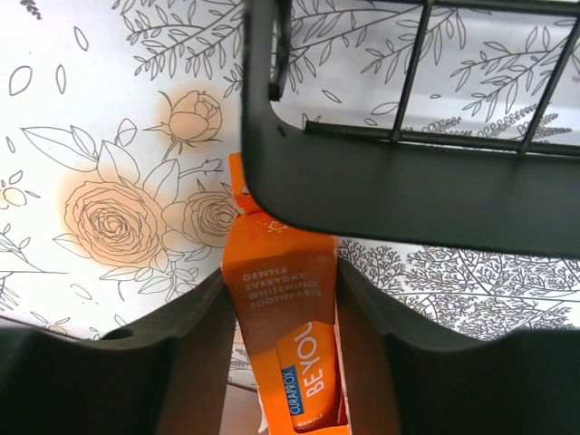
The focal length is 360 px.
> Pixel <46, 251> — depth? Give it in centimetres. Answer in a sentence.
Looking through the camera, pixel <46, 251> is about 15 cm away.
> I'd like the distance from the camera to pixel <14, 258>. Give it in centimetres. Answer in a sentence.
Pixel <14, 258> is at a depth of 15 cm.
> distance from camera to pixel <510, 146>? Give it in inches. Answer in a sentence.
The z-distance from the camera to pixel <510, 146> is 4 in.
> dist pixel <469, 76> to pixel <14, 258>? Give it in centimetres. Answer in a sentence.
The real-world distance between pixel <469, 76> and pixel <14, 258> is approximately 19 cm.
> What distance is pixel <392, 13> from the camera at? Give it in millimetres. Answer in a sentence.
The estimated depth of pixel <392, 13> from the camera is 103 mm.
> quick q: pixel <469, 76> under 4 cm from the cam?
no
